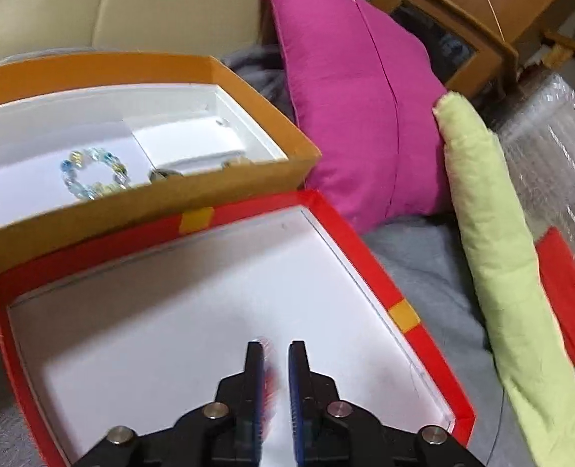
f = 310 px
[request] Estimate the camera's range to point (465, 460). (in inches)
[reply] I'd say 1.9in.
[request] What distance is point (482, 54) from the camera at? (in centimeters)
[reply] Its depth is about 58.5cm.
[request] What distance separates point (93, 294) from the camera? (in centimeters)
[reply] I'd say 14.4cm.
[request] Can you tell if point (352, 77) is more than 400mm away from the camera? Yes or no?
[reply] No
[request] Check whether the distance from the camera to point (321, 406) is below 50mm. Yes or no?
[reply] No
